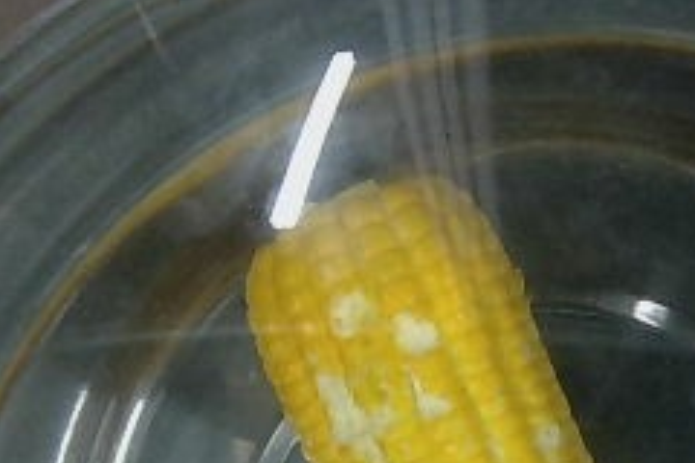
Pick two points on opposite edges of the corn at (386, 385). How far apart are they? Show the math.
True span ~ 4.7 cm
Endpoints: (290, 424), (535, 327)
Apparent span = sqrt((535 - 290)**2 + (424 - 327)**2) = 264 px
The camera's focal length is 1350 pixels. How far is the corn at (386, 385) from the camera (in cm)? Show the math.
Depth = focal length * true span / apparent span = 1350 * 4.7 / 264 = 24.0 cm
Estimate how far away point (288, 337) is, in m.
0.234
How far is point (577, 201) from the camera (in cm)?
25.9
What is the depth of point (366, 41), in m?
0.198
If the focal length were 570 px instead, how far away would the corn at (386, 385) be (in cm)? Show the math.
Depth = focal length * true span / apparent span = 570 * 4.7 / 264 = 10.1 cm
